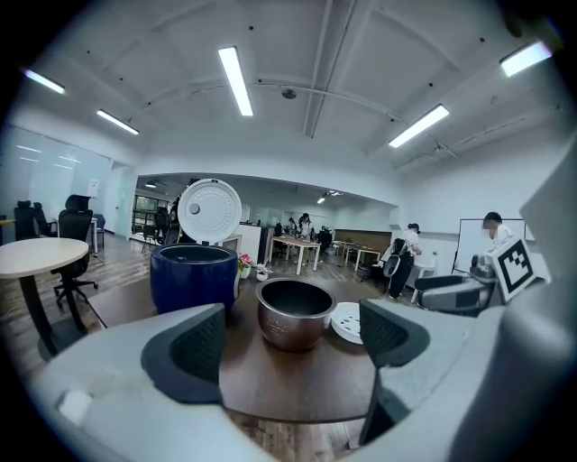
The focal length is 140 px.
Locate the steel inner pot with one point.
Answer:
[294,313]

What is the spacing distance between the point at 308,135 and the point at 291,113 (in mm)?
693

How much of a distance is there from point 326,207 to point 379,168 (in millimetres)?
2479

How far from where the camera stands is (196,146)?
2.768 m

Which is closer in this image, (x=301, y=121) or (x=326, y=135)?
(x=301, y=121)

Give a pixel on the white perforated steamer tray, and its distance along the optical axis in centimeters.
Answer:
(347,320), 45.9 centimeters

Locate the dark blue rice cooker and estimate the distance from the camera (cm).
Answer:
[194,275], 28.5 cm

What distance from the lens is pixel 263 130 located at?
2818mm

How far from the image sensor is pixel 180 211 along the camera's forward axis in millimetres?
455

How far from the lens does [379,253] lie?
3.841m

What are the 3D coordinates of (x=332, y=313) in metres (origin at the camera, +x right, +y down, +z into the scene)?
(0.097, 0.194, 0.308)

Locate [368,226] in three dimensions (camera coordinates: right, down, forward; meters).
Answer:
(2.817, -0.353, 4.756)

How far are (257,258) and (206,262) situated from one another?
112.24 inches

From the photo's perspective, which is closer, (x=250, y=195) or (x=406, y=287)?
(x=406, y=287)

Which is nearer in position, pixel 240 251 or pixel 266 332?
pixel 266 332

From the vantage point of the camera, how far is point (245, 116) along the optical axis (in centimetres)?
254.2

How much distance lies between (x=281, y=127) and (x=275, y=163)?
3.277ft

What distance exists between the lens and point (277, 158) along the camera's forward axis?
2.946m

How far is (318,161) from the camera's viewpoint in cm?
300.0

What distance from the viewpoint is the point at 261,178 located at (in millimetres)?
3017
